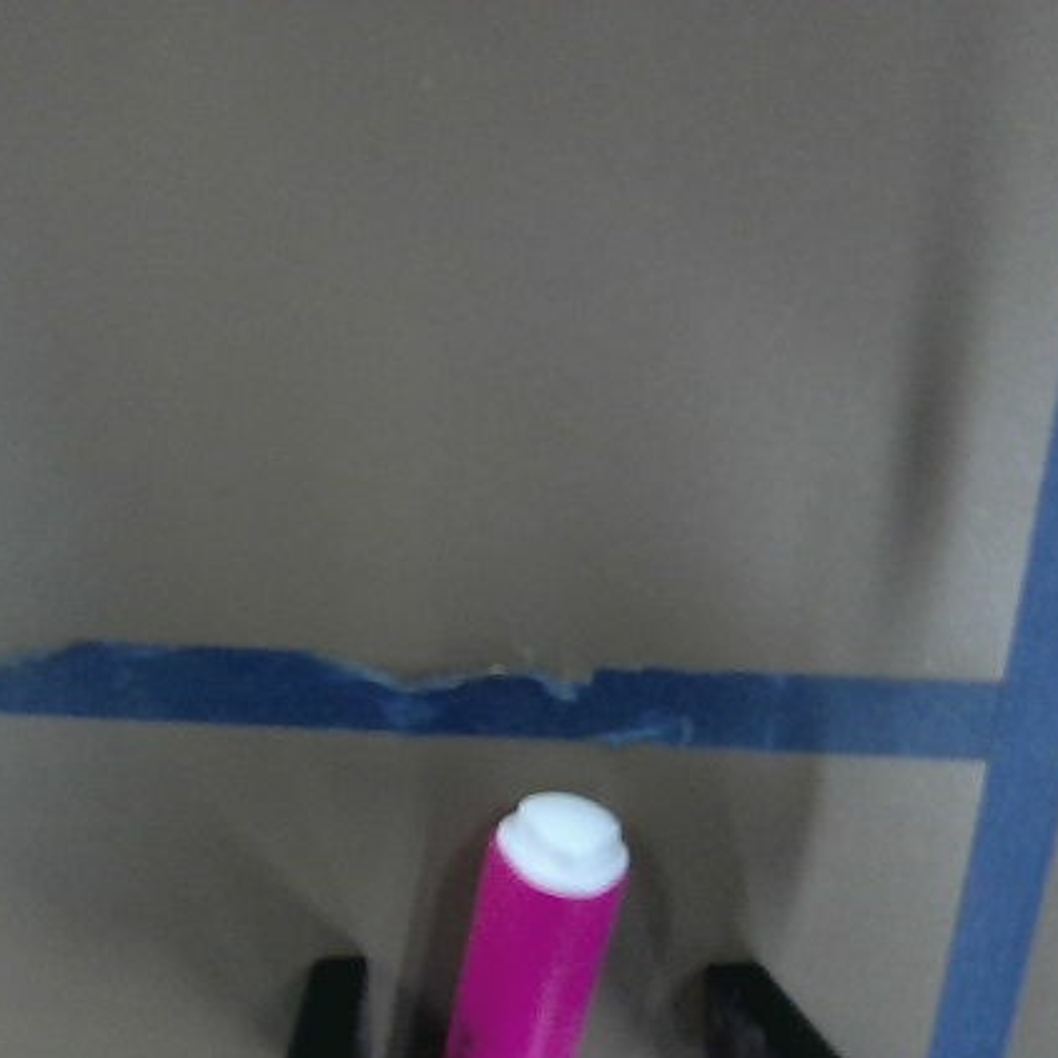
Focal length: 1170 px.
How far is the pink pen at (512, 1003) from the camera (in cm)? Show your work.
Physical span ≈ 1.6 cm
Opposite edges: (458, 990), (585, 1022)
Apparent span = √((585 − 458)² + (1022 − 990)²) = 131 px
Depth = focal length × physical span / apparent span = 1170 × 1.6 / 131 = 14.3 cm
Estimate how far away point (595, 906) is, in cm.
13.2
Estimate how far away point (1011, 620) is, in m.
0.13
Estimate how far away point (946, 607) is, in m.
0.13
